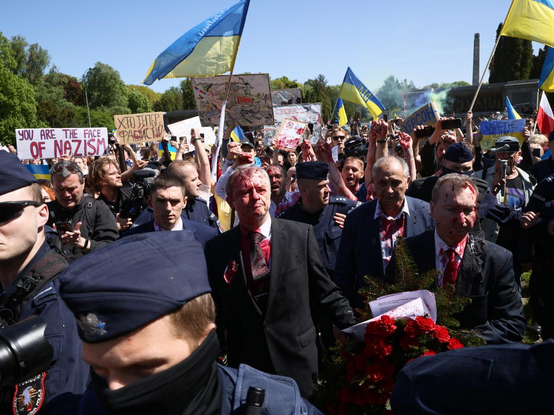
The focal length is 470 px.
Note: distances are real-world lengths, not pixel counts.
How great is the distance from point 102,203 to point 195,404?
3934 mm

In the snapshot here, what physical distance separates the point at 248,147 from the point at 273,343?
209 inches

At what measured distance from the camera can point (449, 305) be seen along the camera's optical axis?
218cm

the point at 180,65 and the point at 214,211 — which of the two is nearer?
the point at 214,211

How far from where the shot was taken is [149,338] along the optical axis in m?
1.22

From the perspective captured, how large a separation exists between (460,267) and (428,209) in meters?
1.00

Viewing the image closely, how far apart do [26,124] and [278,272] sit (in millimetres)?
42763

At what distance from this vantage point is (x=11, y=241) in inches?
78.5

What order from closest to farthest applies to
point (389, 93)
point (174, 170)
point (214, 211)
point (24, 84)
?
point (174, 170), point (214, 211), point (24, 84), point (389, 93)

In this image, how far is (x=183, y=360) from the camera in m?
1.26

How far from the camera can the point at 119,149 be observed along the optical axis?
9681 millimetres

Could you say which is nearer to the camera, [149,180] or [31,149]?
[149,180]

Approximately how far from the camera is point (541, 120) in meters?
9.38

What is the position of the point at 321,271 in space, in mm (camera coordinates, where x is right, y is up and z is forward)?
(299, -433, 3180)

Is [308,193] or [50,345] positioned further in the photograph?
[308,193]

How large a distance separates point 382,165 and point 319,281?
109 centimetres

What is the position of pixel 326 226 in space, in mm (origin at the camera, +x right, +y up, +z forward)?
(446, -171, 4203)

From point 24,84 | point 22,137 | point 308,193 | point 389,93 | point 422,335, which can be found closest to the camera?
point 422,335

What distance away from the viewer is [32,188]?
215cm

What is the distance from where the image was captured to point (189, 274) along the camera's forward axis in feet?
4.30

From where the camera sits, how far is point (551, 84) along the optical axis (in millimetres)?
8427

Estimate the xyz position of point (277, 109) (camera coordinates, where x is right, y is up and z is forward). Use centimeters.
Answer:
(2, 327, 1567)

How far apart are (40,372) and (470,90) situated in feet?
131
